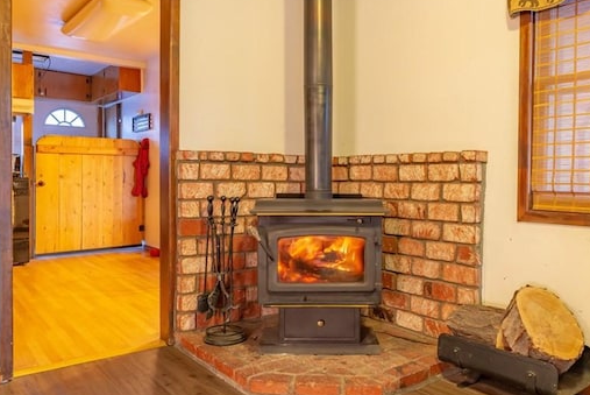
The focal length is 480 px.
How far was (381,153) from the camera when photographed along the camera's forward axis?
313cm

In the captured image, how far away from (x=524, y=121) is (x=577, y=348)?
1075mm

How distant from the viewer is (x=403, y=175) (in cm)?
292

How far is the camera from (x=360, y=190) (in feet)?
10.7

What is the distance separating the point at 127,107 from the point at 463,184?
5.77 meters

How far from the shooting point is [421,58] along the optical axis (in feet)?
9.30

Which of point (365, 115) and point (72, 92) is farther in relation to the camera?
point (72, 92)

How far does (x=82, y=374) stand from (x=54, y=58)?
19.1 ft

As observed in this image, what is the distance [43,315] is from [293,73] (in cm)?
246

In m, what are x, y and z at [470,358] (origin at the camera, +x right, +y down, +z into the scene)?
(0.81, 0.74, 2.18)

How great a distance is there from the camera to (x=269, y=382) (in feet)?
7.17

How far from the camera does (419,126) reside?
2866mm

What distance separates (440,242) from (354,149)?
971 mm

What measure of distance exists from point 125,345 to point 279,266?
112 centimetres

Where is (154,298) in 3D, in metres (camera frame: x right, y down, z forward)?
(-1.13, 0.82, 3.94)

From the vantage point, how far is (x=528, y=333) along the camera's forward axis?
1973mm

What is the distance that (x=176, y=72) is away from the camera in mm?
2854

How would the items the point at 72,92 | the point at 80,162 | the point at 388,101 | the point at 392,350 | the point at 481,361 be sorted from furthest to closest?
the point at 72,92 → the point at 80,162 → the point at 388,101 → the point at 392,350 → the point at 481,361

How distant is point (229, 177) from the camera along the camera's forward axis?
9.94ft

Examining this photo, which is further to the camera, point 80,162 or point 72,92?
point 72,92

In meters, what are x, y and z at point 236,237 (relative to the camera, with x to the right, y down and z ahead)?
(-0.37, 0.25, 3.09)

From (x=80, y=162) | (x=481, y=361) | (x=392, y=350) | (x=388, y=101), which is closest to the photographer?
(x=481, y=361)
